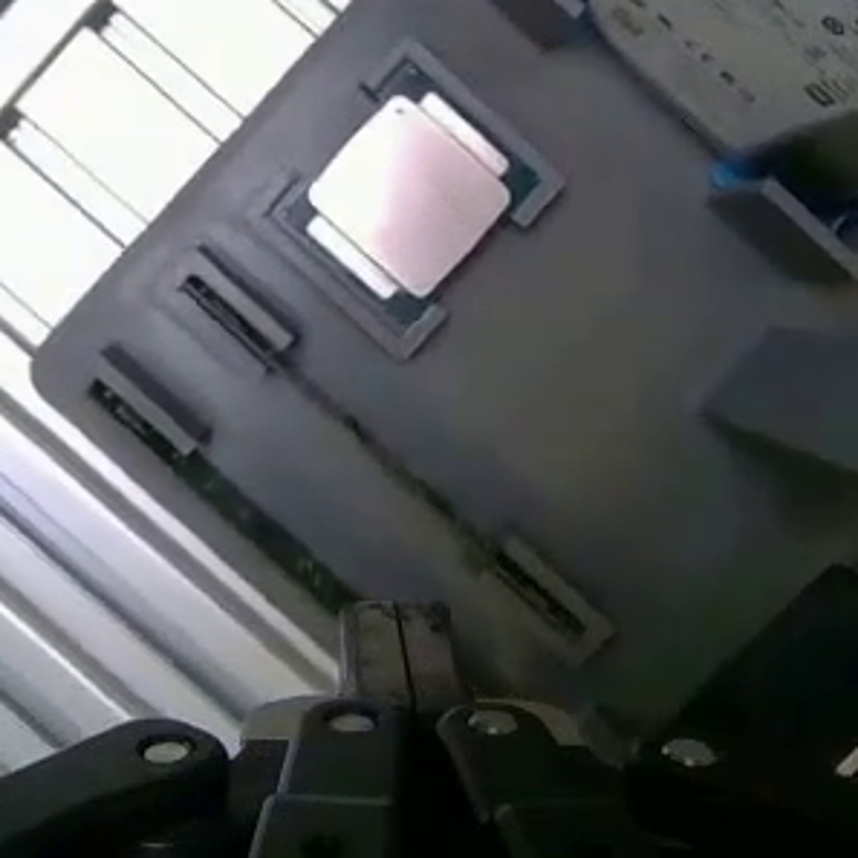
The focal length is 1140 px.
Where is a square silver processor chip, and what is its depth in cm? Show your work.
Pixel: (411, 195)
Opposite edges: (347, 268), (470, 127)
Size in pixels = √((470 - 347)² + (268 - 127)²) = 187 px
True size ≈ 4.9 cm
Distance from the camera = focal length × true size / size in pixels = 1140 × 4.9 / 187 = 29.9 cm
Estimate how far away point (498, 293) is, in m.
0.307
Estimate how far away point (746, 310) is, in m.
0.307
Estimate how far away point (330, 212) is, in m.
0.294
